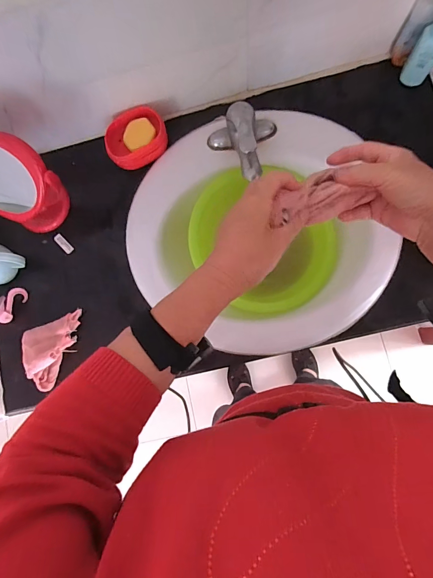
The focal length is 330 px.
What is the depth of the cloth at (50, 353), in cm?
59.9
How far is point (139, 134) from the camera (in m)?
0.605
